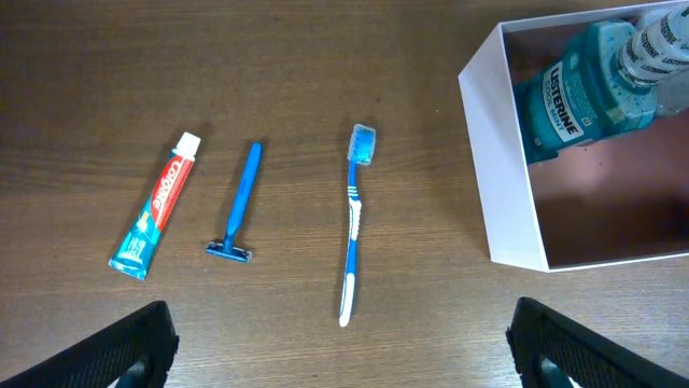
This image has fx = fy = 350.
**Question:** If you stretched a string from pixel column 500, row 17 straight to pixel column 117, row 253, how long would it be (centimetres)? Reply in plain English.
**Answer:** Pixel column 117, row 253 lies at a distance from pixel column 500, row 17 of about 44.6 centimetres.

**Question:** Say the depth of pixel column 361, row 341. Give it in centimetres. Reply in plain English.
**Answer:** The camera sees pixel column 361, row 341 at a depth of 32.7 centimetres.

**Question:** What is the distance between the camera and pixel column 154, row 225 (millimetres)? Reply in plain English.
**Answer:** The camera is separated from pixel column 154, row 225 by 325 millimetres.

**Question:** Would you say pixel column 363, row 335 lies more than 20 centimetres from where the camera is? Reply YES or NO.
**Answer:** YES

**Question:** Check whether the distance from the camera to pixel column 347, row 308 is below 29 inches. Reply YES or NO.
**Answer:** YES

